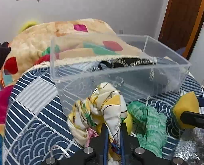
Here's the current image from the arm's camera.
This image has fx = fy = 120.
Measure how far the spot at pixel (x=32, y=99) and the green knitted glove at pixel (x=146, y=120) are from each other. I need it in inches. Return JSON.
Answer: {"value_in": 7.5}
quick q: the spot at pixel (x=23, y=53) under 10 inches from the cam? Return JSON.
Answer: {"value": false}
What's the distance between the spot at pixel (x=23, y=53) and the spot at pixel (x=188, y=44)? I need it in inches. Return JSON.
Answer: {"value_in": 57.4}
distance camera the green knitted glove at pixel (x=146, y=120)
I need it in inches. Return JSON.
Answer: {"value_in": 5.2}
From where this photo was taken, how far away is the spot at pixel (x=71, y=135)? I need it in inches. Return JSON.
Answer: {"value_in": 6.1}
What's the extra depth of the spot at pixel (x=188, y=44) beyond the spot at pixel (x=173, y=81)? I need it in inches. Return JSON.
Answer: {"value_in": 33.4}
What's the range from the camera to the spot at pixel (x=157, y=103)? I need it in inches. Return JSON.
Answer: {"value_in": 8.4}
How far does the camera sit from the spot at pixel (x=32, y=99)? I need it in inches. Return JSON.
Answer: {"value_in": 7.8}
